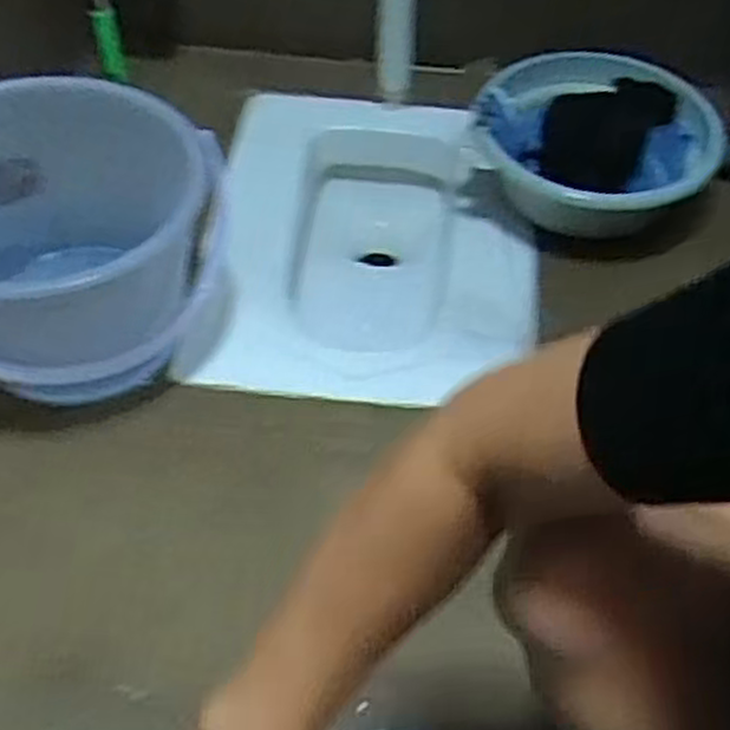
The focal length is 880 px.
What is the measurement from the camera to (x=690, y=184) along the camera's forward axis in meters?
1.004

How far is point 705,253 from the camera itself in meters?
1.093

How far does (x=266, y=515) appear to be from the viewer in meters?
0.873

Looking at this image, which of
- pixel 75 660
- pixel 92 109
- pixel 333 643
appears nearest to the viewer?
pixel 333 643

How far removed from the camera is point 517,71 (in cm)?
111.6

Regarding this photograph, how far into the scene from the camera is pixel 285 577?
0.850 metres

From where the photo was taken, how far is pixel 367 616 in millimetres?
421

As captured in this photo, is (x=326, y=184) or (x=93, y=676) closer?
(x=93, y=676)

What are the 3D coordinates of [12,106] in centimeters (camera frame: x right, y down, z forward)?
(-36.2, -26.5, 93.3)

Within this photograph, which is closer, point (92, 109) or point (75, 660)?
point (75, 660)

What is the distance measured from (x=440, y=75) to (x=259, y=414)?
63.0 cm

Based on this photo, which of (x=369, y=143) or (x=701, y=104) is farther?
(x=369, y=143)

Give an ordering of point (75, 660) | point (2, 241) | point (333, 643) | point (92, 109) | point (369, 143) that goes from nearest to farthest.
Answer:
point (333, 643) < point (75, 660) < point (92, 109) < point (2, 241) < point (369, 143)

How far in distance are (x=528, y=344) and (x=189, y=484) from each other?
1.414ft

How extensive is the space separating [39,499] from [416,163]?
74.4cm

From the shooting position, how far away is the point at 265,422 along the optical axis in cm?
95.6

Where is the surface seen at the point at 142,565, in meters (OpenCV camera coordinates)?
(-0.209, 0.188, 0.835)

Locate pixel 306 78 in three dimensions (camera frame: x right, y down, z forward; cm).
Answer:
(-9.1, -45.1, 140.9)

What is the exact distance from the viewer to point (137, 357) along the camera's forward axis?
0.908m

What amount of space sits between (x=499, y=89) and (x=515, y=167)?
4.11 inches

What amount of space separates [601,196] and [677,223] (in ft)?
0.480

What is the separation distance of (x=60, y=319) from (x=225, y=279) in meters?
0.284

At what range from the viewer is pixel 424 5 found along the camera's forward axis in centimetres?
131.3
